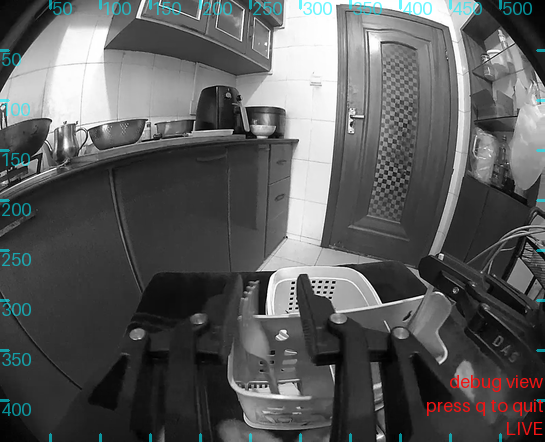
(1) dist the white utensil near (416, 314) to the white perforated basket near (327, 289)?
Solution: about 14.4 cm
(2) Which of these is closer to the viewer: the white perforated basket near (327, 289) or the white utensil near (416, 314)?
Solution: the white utensil
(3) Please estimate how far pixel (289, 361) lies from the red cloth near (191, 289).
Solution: about 24.6 cm
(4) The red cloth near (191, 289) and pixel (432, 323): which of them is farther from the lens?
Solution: the red cloth near (191, 289)
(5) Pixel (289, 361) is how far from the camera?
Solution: about 16.4 cm
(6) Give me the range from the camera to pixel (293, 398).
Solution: about 8.2 cm
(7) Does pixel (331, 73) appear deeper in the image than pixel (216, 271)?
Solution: yes
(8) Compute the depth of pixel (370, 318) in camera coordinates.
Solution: about 14.9 cm
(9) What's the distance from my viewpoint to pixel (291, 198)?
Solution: about 158.6 cm
